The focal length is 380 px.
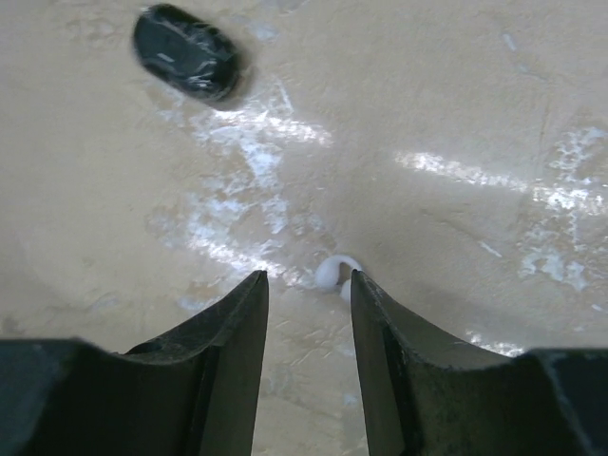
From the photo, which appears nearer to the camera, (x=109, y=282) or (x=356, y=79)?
(x=356, y=79)

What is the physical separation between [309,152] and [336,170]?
0.73 inches

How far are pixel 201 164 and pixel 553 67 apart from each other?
189 mm

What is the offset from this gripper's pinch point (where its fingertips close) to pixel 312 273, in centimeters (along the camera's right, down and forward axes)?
(0.2, 0.4, 6.1)

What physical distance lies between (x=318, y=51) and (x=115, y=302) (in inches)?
8.09

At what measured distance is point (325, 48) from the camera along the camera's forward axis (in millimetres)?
199

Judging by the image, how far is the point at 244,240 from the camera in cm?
22.1

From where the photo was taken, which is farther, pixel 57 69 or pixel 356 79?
pixel 57 69

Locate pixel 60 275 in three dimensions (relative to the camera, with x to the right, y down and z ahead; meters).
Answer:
(-0.179, 0.029, 0.263)

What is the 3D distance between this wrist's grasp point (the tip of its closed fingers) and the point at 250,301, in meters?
0.046

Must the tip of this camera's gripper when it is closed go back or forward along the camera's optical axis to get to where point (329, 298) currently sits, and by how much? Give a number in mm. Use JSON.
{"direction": "forward", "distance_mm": 59}

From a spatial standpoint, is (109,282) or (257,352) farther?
(109,282)

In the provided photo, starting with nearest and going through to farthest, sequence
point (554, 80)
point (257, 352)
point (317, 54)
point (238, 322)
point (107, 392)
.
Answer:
point (107, 392)
point (238, 322)
point (257, 352)
point (554, 80)
point (317, 54)

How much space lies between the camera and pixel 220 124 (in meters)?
0.220

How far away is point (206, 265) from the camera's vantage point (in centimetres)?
22.9

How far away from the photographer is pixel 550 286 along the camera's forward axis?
0.177 metres

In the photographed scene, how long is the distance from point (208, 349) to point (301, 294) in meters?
0.142

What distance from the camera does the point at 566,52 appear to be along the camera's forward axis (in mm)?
168

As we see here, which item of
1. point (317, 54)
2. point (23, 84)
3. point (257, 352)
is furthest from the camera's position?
point (23, 84)

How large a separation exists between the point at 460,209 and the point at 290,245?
9.2 cm

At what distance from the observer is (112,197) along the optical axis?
24.6cm

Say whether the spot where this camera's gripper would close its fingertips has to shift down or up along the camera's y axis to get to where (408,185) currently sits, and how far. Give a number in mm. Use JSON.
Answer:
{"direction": "up", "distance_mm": 43}

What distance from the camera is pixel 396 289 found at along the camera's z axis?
0.198 m

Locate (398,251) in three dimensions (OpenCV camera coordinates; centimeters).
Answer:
(4.6, 0.9, 19.6)

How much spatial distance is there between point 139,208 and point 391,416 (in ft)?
0.710

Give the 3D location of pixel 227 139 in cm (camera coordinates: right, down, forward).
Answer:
(-4.9, -5.6, 21.9)

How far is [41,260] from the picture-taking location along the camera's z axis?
0.878 ft
